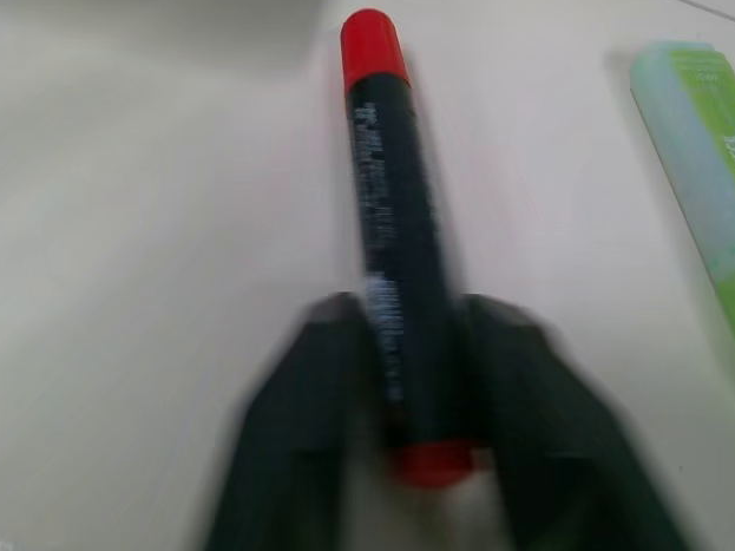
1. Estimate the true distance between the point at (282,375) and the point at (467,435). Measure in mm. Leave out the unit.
33
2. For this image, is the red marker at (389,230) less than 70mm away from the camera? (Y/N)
N
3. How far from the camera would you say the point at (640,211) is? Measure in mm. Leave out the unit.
126
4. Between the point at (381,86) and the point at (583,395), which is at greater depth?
point at (381,86)
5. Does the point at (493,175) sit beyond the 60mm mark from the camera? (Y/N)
Y
